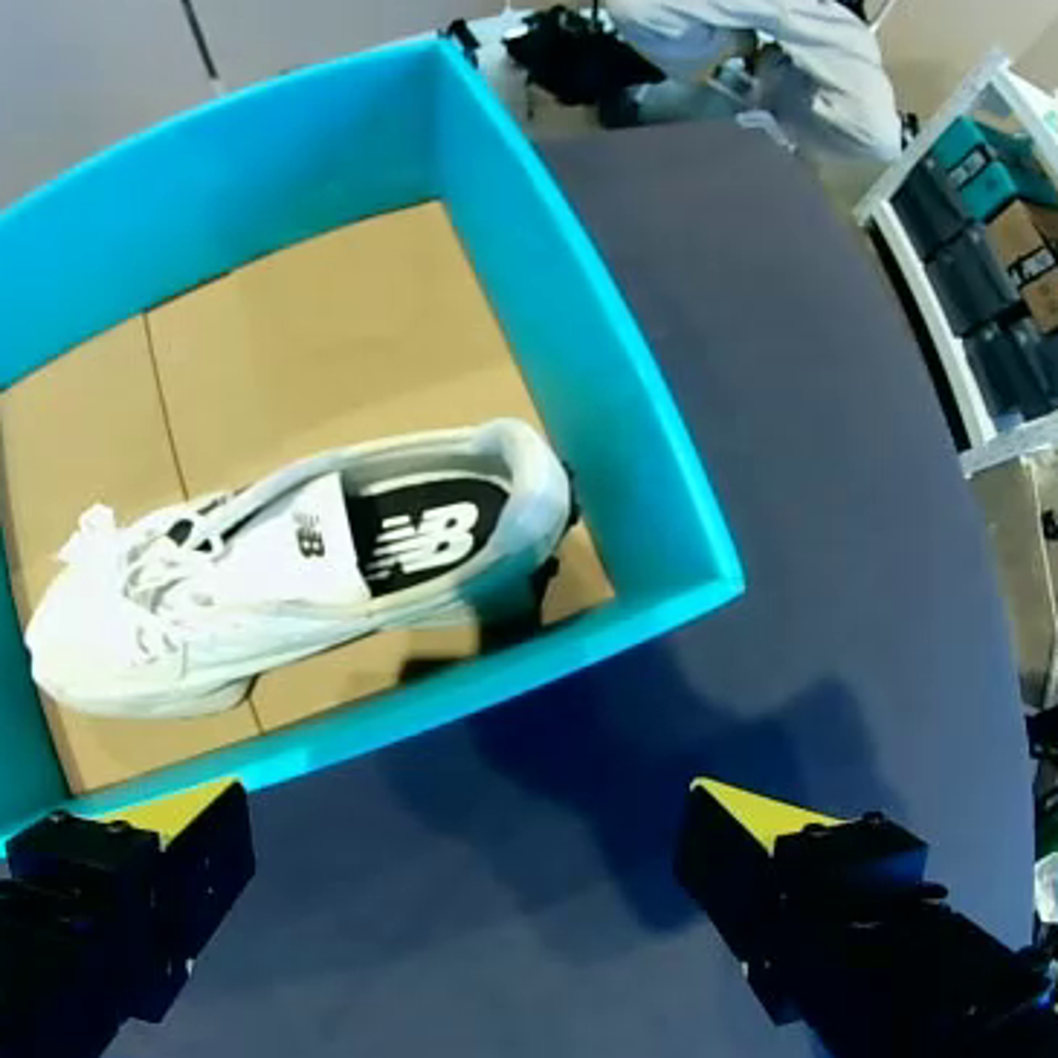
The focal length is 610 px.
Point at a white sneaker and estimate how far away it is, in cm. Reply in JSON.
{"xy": [160, 615], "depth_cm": 23.8}
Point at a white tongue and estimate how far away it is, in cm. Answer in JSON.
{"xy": [297, 552], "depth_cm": 23.0}
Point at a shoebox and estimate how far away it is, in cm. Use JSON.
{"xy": [160, 268], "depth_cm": 30.9}
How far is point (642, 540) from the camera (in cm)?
26.3
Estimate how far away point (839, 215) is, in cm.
38.2
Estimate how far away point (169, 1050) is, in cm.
29.1
